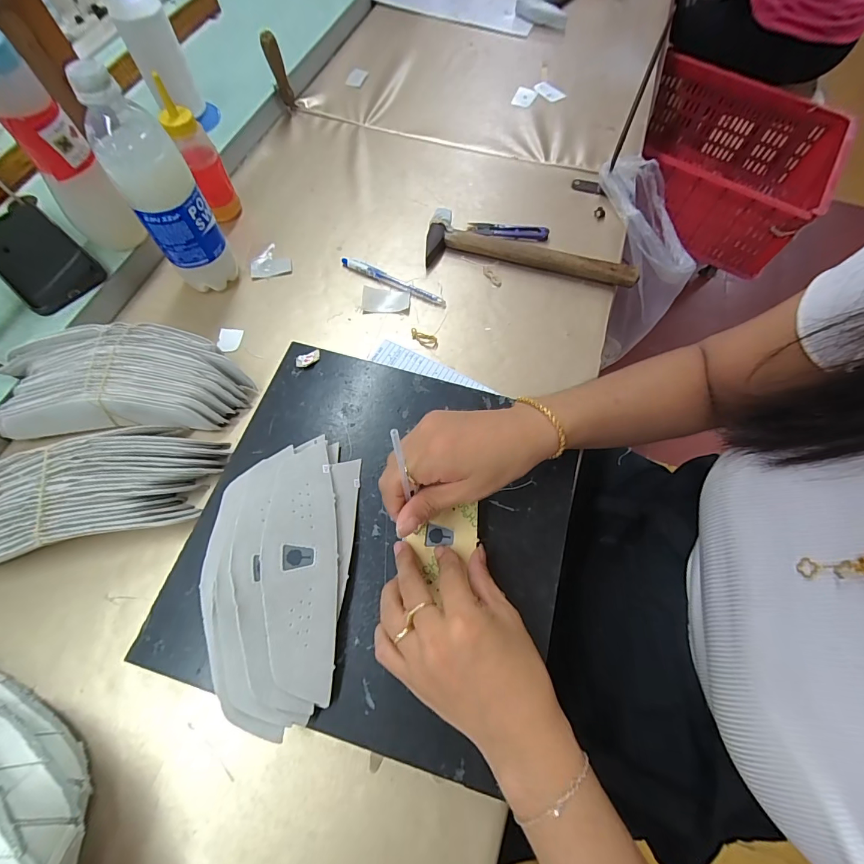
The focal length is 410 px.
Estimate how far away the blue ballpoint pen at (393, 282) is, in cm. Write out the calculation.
Edges: (341, 260), (445, 304)
Real size across the line of sight ≈ 13.3 cm
Size in the image = √((445 - 341)² + (304 - 260)²) = 113 px
Depth = focal length × real size / size in the image = 410 × 13.3 / 113 = 48.3 cm
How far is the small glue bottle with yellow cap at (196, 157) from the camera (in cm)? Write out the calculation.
Edges: (152, 73), (236, 219)
Real size across the line of sight ≈ 19.3 cm
Size in the image = √((236 - 152)² + (219 - 73)²) = 168 px
Depth = focal length × real size / size in the image = 410 × 19.3 / 168 = 47.1 cm
